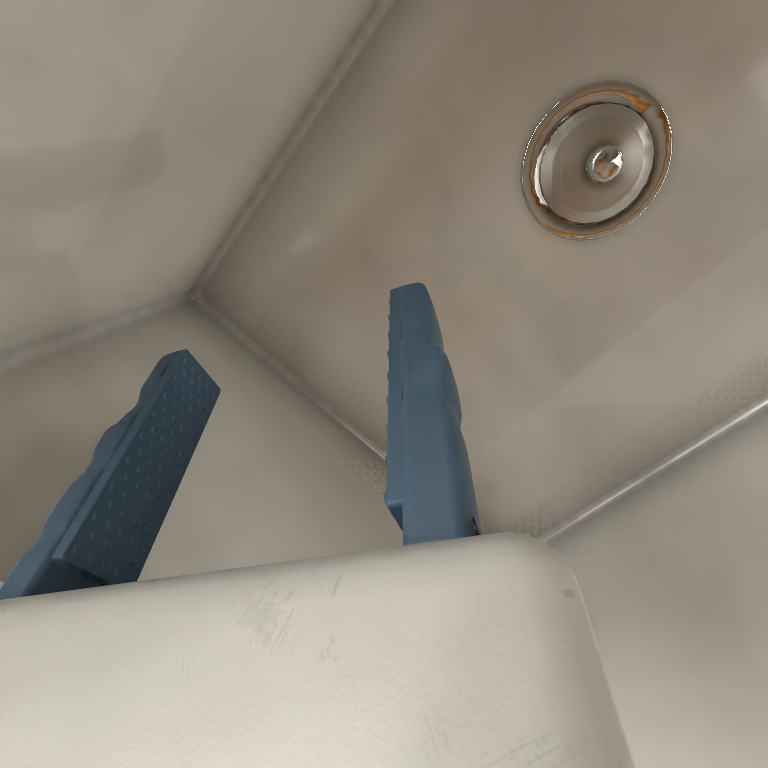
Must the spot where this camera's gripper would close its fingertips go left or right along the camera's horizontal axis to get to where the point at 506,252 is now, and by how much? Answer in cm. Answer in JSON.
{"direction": "right", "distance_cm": 8.3}

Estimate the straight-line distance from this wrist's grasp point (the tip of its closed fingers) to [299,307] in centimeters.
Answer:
21.3

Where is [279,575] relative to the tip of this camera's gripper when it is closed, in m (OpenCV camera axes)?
(-0.020, 0.049, -0.076)

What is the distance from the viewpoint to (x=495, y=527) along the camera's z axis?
394 mm

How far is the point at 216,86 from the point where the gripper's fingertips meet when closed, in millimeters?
145

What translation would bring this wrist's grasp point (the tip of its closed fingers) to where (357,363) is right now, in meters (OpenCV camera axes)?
(-0.027, 0.005, 0.210)

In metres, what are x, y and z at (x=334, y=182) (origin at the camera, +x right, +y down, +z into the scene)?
(-0.035, -0.142, 0.291)

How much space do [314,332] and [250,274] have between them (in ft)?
0.220

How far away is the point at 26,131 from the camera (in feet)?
0.417

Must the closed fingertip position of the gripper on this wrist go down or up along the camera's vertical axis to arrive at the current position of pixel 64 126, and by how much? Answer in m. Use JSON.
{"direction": "up", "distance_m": 0.064}

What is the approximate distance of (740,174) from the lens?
25.8cm

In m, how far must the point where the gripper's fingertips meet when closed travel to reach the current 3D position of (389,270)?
0.187

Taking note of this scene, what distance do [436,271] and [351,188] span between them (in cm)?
8.4

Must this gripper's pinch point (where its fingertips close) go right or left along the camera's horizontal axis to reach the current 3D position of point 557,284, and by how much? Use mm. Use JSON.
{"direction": "right", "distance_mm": 121}

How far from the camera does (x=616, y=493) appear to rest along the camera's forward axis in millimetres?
360

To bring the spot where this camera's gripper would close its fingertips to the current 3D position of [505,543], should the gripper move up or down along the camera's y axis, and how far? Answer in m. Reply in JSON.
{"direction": "down", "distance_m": 0.042}

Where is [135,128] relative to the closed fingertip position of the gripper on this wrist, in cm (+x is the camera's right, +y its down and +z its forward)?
(-10.3, -7.9, 2.8)

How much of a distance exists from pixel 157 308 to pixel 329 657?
0.311 metres

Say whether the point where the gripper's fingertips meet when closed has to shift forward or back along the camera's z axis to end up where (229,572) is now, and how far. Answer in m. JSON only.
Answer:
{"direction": "back", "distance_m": 0.071}

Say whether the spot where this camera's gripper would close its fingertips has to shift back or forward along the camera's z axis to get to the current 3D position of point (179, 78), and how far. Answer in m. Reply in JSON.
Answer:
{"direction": "forward", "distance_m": 0.027}
